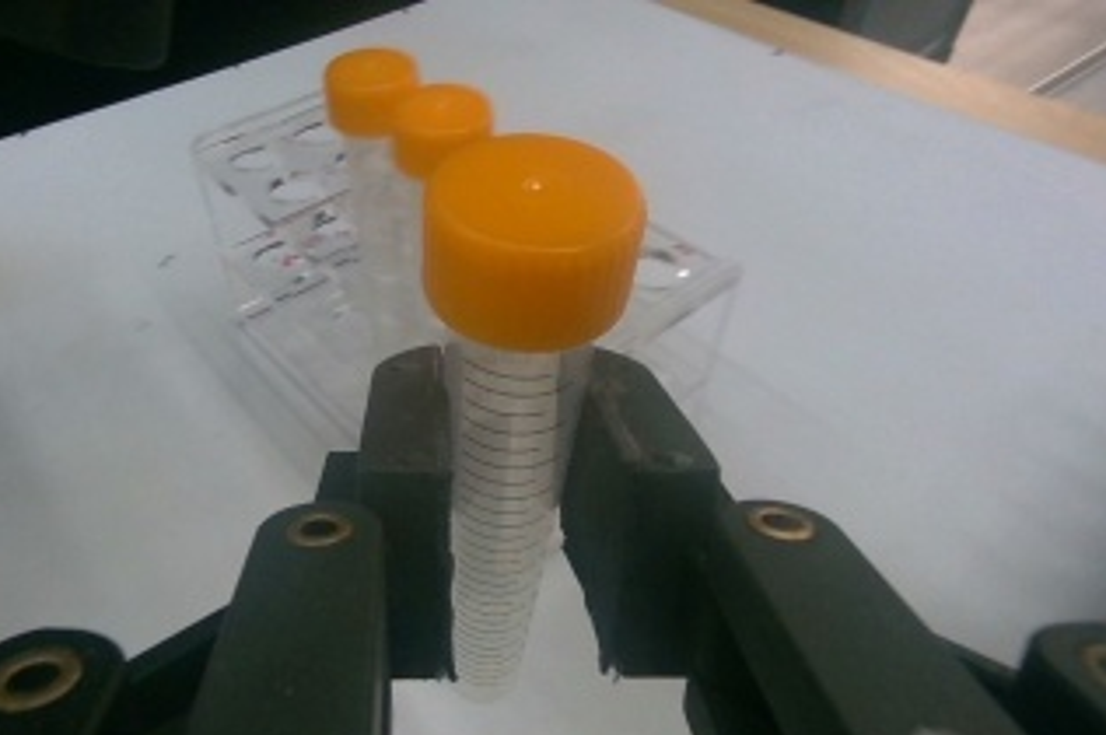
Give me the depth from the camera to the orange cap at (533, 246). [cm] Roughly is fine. I'd say 6 cm.
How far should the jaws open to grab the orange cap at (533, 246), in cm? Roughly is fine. That'd be about 2 cm.
